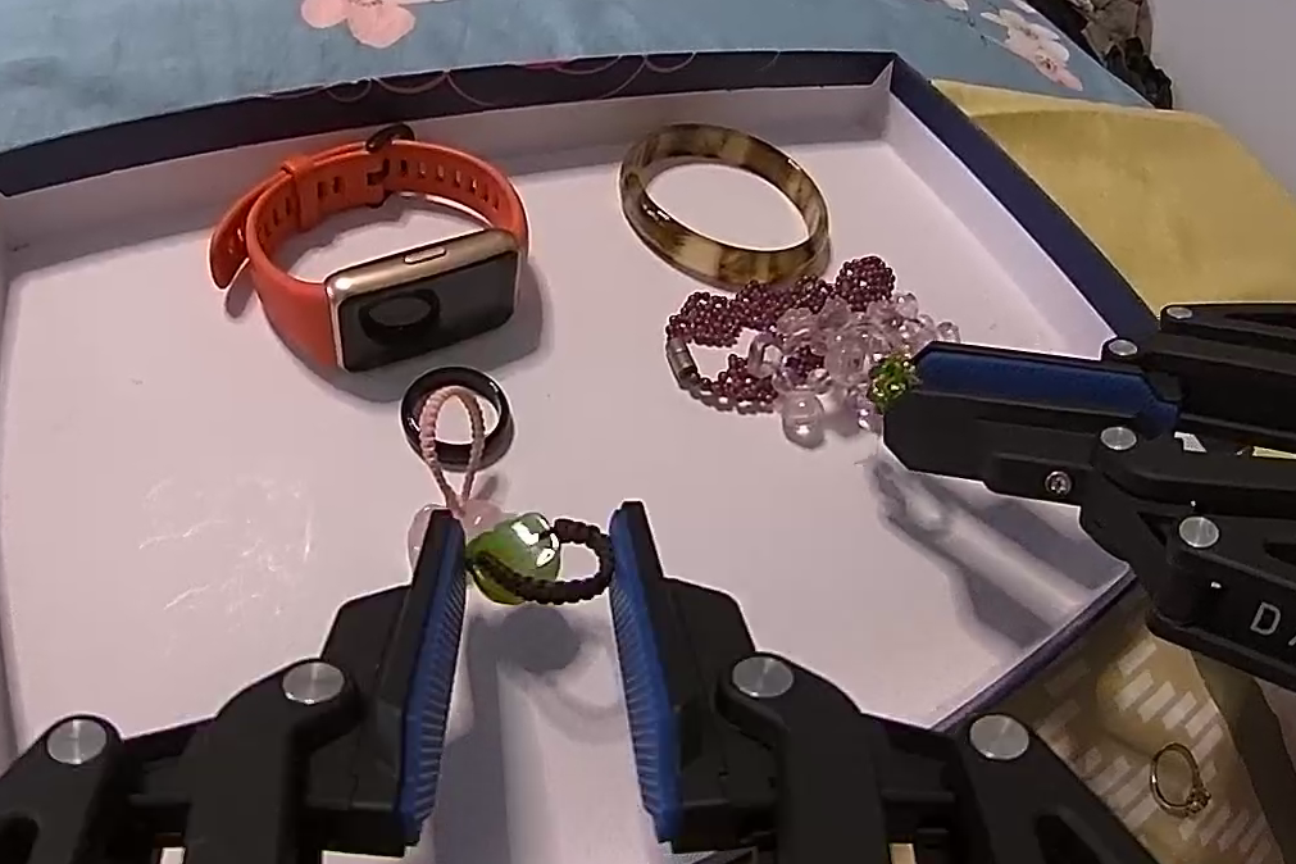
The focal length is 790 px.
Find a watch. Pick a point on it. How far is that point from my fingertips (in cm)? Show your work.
Where the fingertips would meet: at (531, 535), depth ~ 13.1 cm
Watch: at (428, 298), depth ~ 16.2 cm
Ahead = object depth - fingertip depth = 16.2 - 13.1 = 3.1 cm
Right of the fingertips ~ -2.1 cm
Down from the fingertips ~ -4.1 cm
Total distance = sqrt(ahead**2 + right**2 + down**2) = sqrt(3.1**2 + (-2.1)**2 + (-4.1)**2) = 5.6 cm
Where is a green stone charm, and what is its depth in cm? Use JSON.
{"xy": [521, 541], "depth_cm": 12.1}
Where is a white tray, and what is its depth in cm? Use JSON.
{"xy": [164, 506], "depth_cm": 14.1}
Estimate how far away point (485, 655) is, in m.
0.132
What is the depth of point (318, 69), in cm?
36.6
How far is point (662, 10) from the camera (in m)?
0.475
